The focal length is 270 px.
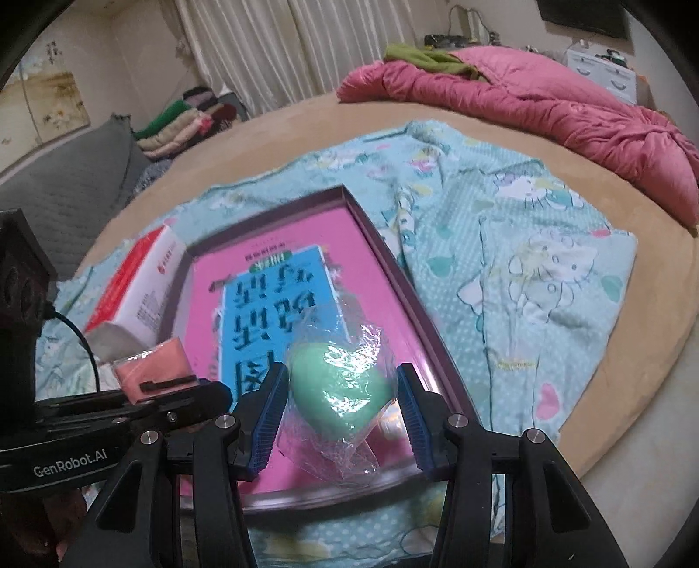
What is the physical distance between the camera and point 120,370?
0.333ft

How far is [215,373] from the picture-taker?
0.676 ft

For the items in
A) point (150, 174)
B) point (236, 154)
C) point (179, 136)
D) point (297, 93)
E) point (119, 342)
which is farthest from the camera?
point (297, 93)

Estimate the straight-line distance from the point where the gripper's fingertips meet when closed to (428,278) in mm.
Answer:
122

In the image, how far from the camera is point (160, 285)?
247mm

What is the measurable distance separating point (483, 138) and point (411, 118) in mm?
239

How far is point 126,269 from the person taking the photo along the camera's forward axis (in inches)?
8.96

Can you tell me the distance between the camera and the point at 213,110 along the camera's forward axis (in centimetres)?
164.7

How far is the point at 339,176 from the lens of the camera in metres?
0.399

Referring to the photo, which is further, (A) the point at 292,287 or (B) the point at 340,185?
(B) the point at 340,185

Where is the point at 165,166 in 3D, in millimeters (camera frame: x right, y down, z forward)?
(-1063, -785, 1197)

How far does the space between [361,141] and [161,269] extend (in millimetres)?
453

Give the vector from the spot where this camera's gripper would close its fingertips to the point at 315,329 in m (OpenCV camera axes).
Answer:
(-0.016, -0.022, 0.002)

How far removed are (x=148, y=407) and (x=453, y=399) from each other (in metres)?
0.160

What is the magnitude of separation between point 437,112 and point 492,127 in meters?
0.199

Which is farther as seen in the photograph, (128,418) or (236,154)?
(236,154)

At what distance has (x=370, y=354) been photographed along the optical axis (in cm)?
11.5

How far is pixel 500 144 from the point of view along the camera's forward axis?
1.239 feet

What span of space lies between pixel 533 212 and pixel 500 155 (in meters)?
0.146

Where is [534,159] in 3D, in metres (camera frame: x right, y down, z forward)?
(0.271, -0.199, 0.276)

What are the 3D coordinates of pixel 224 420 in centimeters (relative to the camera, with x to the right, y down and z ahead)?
(-3.9, 3.9, 7.4)

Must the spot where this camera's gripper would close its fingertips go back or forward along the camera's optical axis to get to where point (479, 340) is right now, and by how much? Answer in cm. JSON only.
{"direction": "forward", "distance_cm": 4.4}

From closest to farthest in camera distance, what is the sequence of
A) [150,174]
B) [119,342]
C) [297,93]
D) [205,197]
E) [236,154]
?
[119,342]
[205,197]
[236,154]
[150,174]
[297,93]

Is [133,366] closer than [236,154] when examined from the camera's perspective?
Yes

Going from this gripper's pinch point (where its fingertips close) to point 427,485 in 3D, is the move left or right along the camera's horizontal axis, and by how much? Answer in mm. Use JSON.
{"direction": "right", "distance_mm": 45}

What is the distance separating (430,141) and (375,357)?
44.0 cm

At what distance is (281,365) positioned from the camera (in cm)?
11.3
